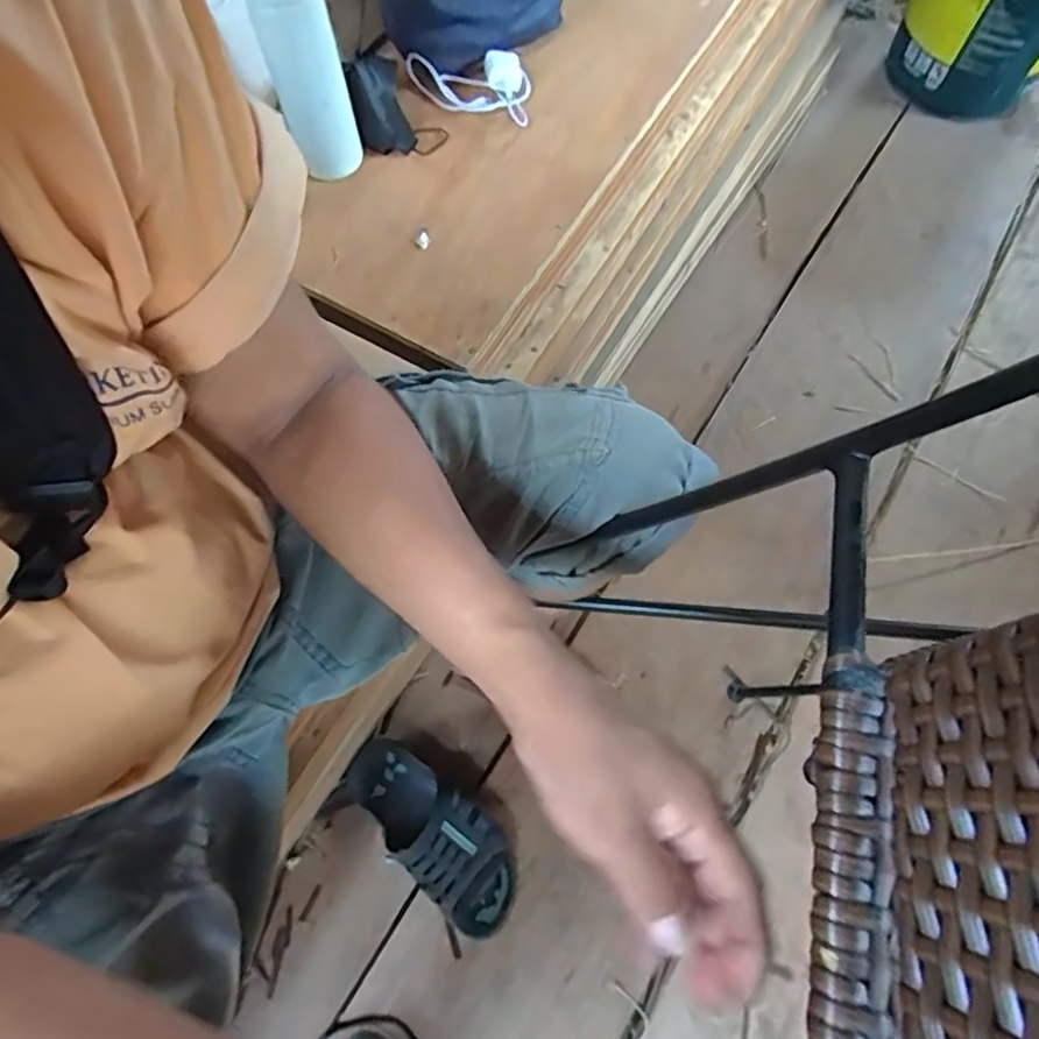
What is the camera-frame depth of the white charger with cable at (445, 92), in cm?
77.2
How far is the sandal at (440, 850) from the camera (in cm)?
74.4
